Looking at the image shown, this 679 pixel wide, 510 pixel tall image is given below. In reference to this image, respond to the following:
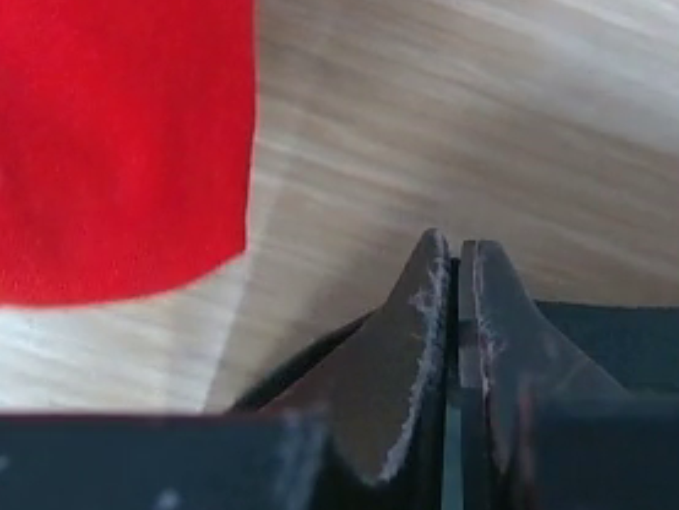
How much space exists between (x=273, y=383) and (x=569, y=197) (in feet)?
0.315

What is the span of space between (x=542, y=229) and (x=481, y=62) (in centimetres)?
5.0

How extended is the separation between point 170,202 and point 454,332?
0.221 feet

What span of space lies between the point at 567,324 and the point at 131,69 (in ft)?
0.512

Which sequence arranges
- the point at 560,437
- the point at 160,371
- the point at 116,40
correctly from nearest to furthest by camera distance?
the point at 560,437 → the point at 116,40 → the point at 160,371

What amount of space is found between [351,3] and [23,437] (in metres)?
0.219

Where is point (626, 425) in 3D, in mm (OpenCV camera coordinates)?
(10, 6, 34)

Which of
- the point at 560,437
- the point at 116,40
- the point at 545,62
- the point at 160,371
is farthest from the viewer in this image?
the point at 160,371

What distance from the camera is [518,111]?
251 mm

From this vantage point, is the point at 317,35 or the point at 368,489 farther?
the point at 317,35

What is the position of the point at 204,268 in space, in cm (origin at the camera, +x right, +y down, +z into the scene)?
(-2.2, 0.2, 16.5)

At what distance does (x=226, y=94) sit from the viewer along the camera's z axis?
15.6 cm

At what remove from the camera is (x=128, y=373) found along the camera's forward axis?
0.281m

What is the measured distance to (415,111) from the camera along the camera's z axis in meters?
0.252

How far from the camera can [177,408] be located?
11.20 inches

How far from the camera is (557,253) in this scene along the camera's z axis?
0.866 ft

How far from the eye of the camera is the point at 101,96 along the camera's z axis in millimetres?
148

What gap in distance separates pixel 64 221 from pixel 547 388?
0.091 m

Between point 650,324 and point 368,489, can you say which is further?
point 650,324

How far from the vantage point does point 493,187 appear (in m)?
0.258

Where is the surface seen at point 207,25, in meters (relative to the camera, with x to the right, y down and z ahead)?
(-0.020, -0.036, 0.151)

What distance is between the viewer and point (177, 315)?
10.83 inches

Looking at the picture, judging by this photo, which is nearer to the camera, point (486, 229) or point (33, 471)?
point (33, 471)
